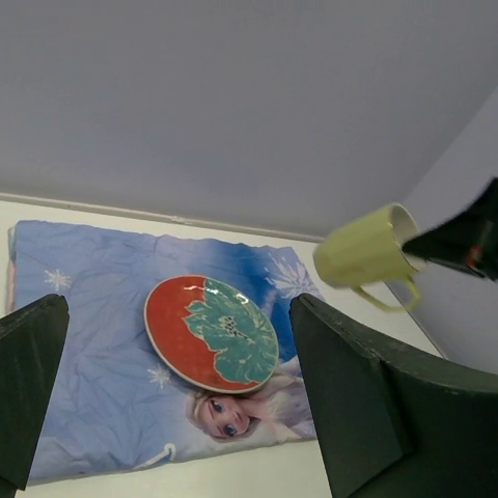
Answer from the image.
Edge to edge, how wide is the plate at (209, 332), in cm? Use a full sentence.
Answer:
The width of the plate at (209, 332) is 21.2 cm.
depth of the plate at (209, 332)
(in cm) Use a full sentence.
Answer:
The plate at (209, 332) has a depth from the camera of 61.1 cm.
